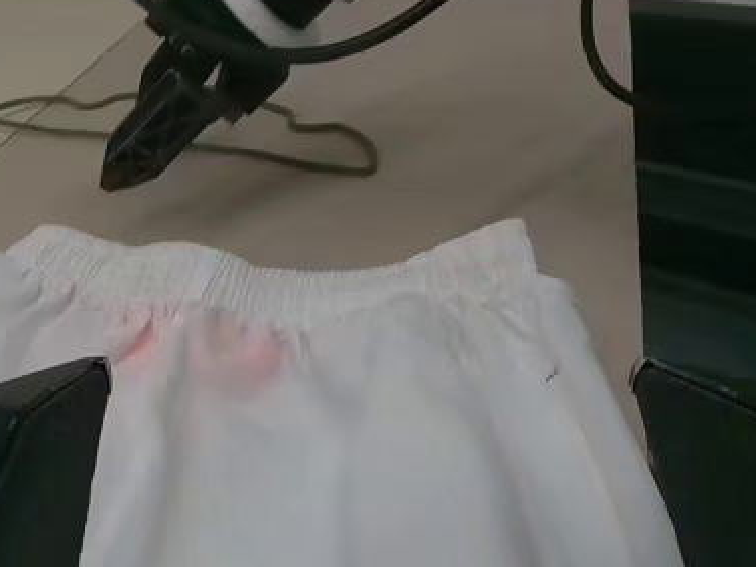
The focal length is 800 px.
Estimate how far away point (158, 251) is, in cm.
34.9
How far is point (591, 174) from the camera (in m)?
0.398
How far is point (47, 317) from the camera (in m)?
0.339
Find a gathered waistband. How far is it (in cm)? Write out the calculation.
Pixel: (105, 273)
Edges: (39, 277), (535, 270)
Span in pixels = sqrt((535 - 39)^2 + (277 - 270)^2) = 496 px
Actual span ≈ 21.2 cm
Distance from the camera = focal length * actual span / span in pixels = 800 * 21.2 / 496 = 34.2 cm
